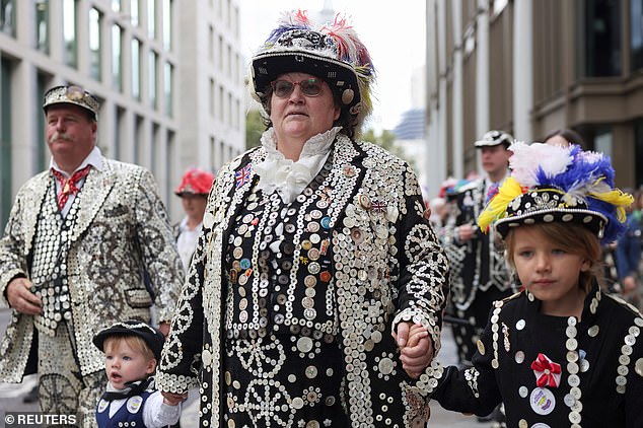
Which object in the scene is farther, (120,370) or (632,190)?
(632,190)

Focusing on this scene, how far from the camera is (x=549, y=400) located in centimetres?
320

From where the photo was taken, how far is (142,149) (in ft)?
118

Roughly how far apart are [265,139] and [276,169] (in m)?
0.23

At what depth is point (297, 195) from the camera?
348 centimetres

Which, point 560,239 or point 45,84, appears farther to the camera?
point 45,84

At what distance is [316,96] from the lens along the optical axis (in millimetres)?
3596

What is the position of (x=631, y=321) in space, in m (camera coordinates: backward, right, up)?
(-3.15, 1.03, -0.36)

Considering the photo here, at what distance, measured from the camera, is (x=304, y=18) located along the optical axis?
3.75m

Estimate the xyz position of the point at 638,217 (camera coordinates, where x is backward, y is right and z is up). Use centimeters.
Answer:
(-1402, 470, -5)

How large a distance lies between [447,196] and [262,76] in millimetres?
5734

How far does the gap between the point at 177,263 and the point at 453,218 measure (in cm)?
419

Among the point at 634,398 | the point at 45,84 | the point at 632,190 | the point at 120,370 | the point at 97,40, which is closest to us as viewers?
the point at 634,398

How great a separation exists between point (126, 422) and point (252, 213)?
1.41 m

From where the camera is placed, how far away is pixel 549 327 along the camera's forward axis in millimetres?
3236

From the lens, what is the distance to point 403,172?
3574mm

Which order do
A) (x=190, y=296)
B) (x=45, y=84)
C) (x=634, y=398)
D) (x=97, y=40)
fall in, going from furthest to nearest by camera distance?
(x=97, y=40) > (x=45, y=84) > (x=190, y=296) > (x=634, y=398)

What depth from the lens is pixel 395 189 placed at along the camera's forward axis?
3.51 m

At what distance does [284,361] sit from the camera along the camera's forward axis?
130 inches

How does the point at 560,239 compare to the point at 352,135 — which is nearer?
the point at 560,239

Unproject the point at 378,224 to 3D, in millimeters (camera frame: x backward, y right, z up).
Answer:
(-3430, 208, -39)

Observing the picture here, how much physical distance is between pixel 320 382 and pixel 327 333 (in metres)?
0.18

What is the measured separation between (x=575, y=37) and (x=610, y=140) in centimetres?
208
